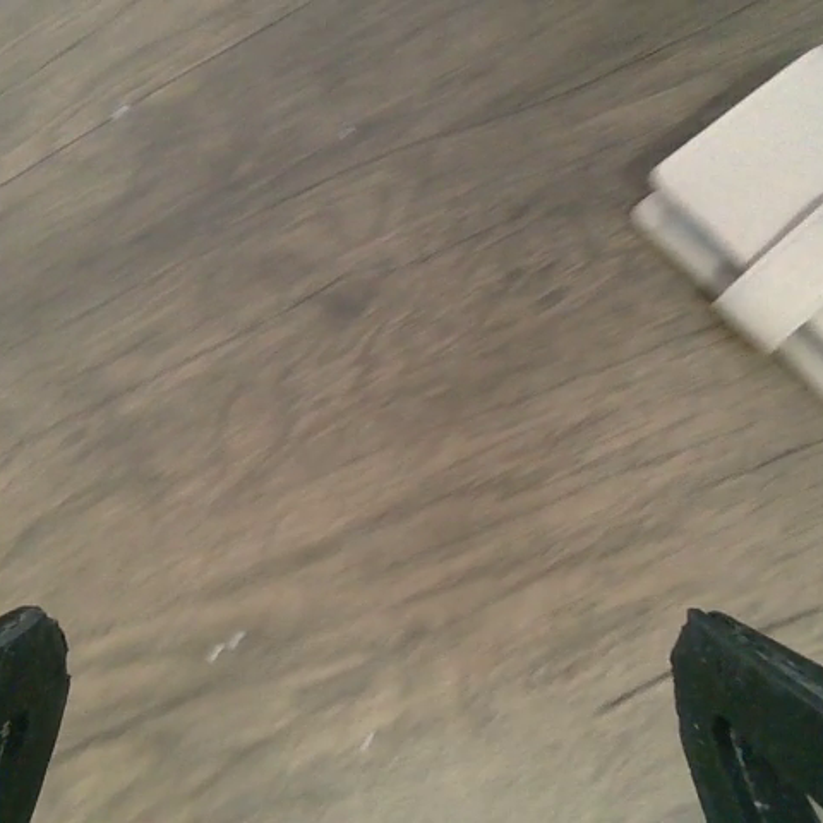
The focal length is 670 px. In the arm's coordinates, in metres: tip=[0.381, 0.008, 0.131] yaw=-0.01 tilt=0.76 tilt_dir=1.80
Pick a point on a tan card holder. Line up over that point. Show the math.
Tan card holder: pixel (782, 206)
Going straight down, the gripper lands at: (452, 634)
Error right in the image ≈ 0.104 m
Error up in the image ≈ 0.121 m
Image right, in the arm's axes = (cos(yaw), sin(yaw)) = (cos(-0.01), sin(-0.01)) = (1.000, -0.010)
Image up, in the arm's axes = (-sin(yaw), cos(yaw)) = (0.010, 1.000)
Move = error right · image right + error up · image up = 0.104 · (1.000, -0.010) + 0.121 · (0.010, 1.000) = (0.105, 0.120) m
New position = tip + move = (0.381, 0.008) + (0.105, 0.120) = (0.486, 0.128) m
Length of the move = √(0.105² + 0.120²) = 0.159 m
Lined up before moving (within 0.02 m)? 0.159 ≥ 0.02, so no
